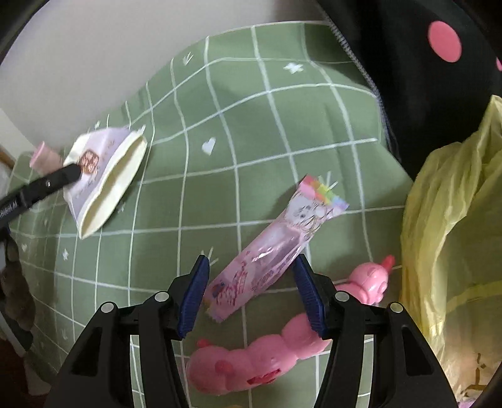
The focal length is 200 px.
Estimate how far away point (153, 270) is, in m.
0.133
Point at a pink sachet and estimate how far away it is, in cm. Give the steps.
Position in the image: (257, 268)
Edges: (255, 239), (287, 267)
Size in pixels = √((287 − 255)² + (267 − 239)²) = 43 px
Actual size ≈ 2.7 cm
Distance = focal length × actual size / size in pixels = 200 × 2.7 / 43 = 12.6 cm
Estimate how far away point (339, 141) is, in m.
0.116
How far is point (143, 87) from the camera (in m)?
0.183
